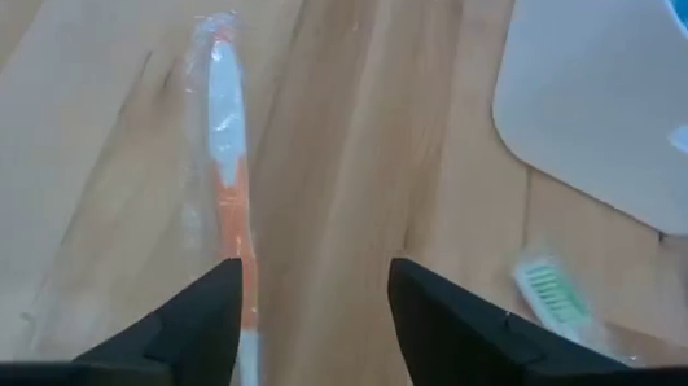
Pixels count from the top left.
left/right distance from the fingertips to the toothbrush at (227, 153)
0.033 m left
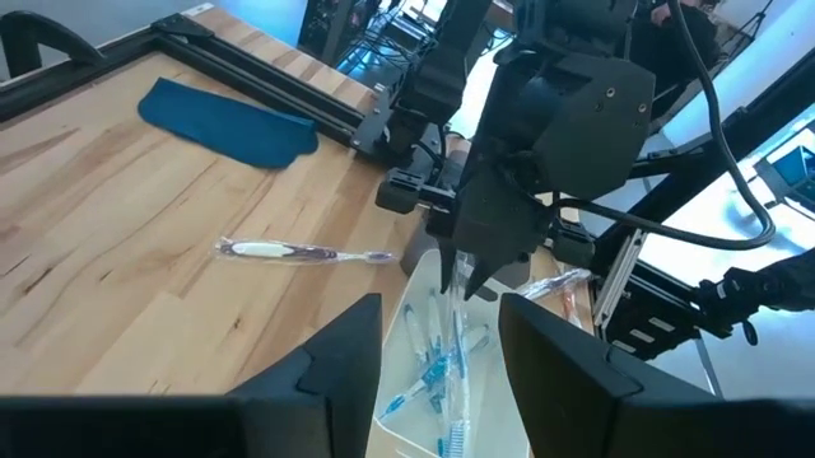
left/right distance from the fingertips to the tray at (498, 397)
0.082 m right
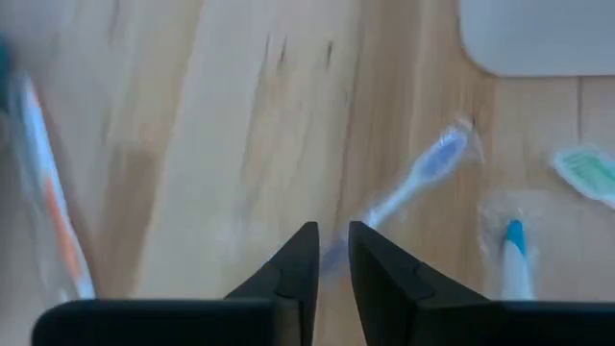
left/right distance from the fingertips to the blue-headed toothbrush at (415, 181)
0.045 m right
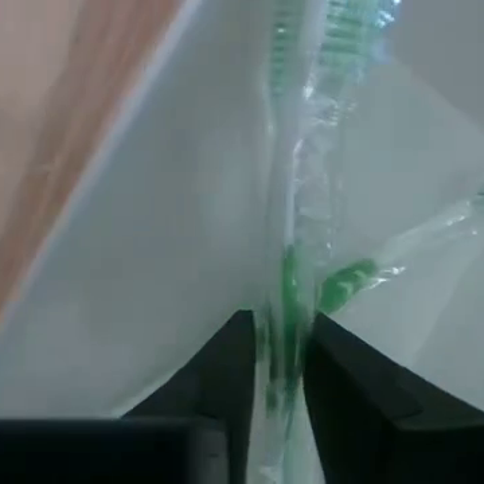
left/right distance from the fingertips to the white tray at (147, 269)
0.041 m left
